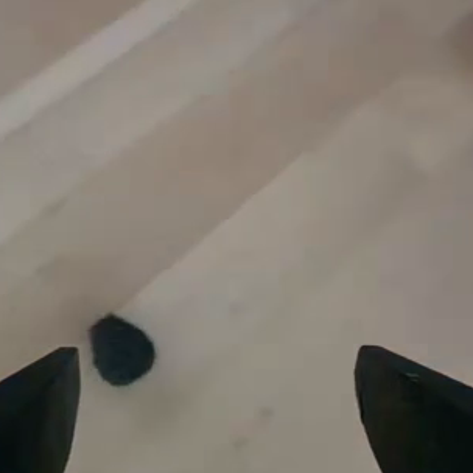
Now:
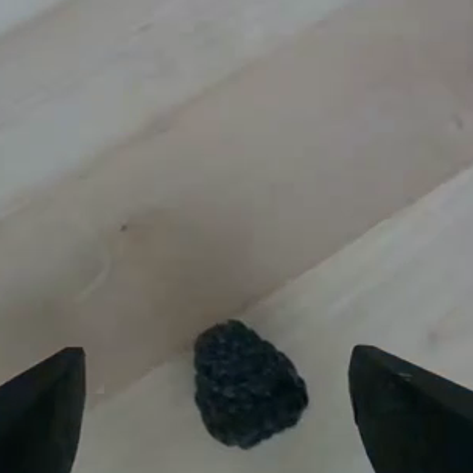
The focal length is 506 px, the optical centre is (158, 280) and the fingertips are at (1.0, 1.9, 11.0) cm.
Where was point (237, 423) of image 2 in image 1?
[117, 372]
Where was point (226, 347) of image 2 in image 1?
[108, 329]
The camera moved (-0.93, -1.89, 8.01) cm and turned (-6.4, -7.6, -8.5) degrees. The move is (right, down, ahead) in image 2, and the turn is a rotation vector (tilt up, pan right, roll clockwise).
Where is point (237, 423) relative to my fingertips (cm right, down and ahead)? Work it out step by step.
Match in image 1: (117, 372)
Lens distortion: small
Corrected for the turn = (117, 372) rotated by (6.4, 7.6, 8.5) degrees = (175, 312)
Disparity in y = 312 − 423 = -111 px
Pixels from centre = 312 − 280 = 32 px
Depth = (focal length × move down − pixels from centre × move ahead) ÷ disparity = (506 × (-1.89) − 32 × 8.01) ÷ (-111) = (-956.34 − 256.32) ÷ (-111) = -1212.66 ÷ (-111) = 10.9 cm
Right of the camera = (x − centre x) × depth ÷ focal length = (237 − 158) × 10.9 ÷ 506 = 1.7 cm
Down from the camera = (y − centre y) × depth ÷ focal length = (423 − 280) × 10.9 ÷ 506 = 3.1 cm
Offset = (right, down, depth) − fingertips = (1.7, 3.1, 10.9) − (1.0, 1.9, 11.0) = (0.7, 1.2, -0.1) cm
Between the fingers? maybe
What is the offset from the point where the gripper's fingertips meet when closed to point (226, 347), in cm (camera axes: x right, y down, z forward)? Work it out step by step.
Match in image 1: (108, 329)
Lens distortion: small
Corrected for the turn = (108, 329) rotated by (6.4, 7.6, 8.5) degrees = (173, 269)
Disparity in y = 269 − 347 = -78 px
Pixels from centre = 269 − 280 = -11 px
Depth = (focal length × move down − pixels from centre × move ahead) ÷ disparity = (506 × (-1.89) − (-11) × 8.01) ÷ (-78) = (-956.34 − (-88.11)) ÷ (-78) = -868.23 ÷ (-78) = 11.1 cm
Right of the camera = (x − centre x) × depth ÷ focal length = (226 − 158) × 11.1 ÷ 506 = 1.5 cm
Down from the camera = (y − centre y) × depth ÷ focal length = (347 − 280) × 11.1 ÷ 506 = 1.5 cm
Offset = (right, down, depth) − fingertips = (1.5, 1.5, 11.1) − (1.0, 1.9, 11.0) = (0.5, -0.4, 0.1) cm
Between the fingers? yes
